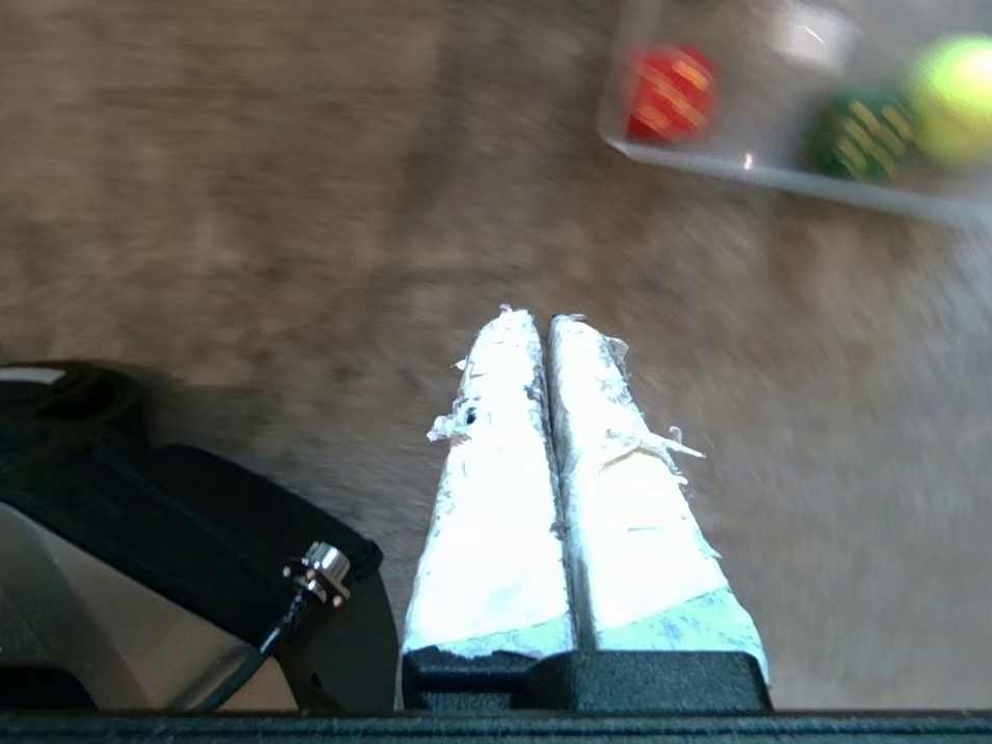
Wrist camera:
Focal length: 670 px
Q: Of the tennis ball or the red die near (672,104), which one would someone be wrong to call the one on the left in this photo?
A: the tennis ball
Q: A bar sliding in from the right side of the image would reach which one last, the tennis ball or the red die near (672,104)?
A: the red die
